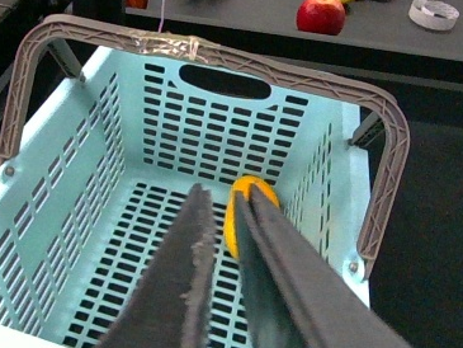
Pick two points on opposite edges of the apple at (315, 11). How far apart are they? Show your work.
Physical size ≈ 9.5 cm
Endpoints: (298, 9), (346, 17)
Size in the image = √((346 - 298)² + (17 - 9)²) = 49 px
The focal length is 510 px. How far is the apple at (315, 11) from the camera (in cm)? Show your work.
Distance from the camera = focal length · physical size / size in the image = 510 · 9.5 / 49 = 98.9 cm
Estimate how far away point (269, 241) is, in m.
0.081
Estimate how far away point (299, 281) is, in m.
0.072
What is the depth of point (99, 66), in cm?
53.9
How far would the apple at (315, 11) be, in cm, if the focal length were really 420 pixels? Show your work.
Distance from the camera = focal length · physical size / size in the image = 420 · 9.5 / 49 = 81.4 cm
